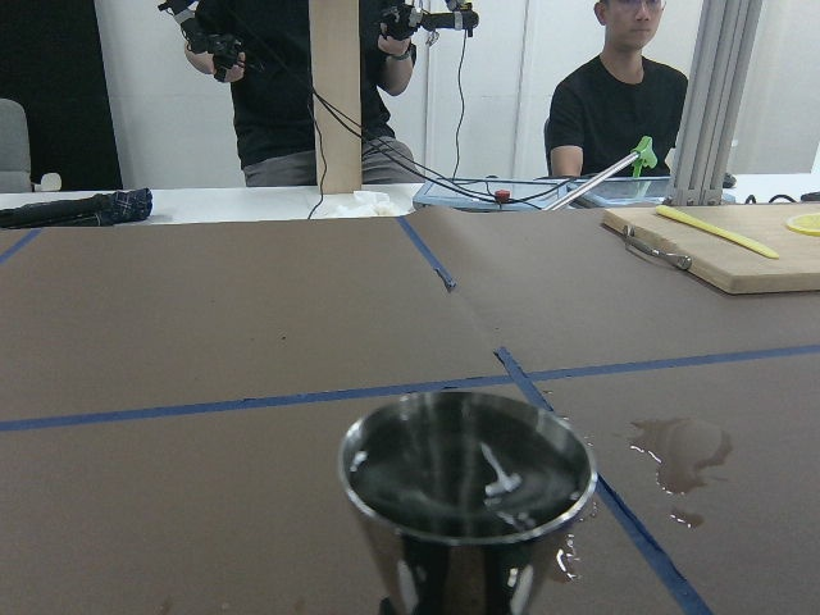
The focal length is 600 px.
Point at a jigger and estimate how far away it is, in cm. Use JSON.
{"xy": [468, 486], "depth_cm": 16.5}
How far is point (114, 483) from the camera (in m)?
0.28
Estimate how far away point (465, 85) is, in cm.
255.7
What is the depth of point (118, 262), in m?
0.57
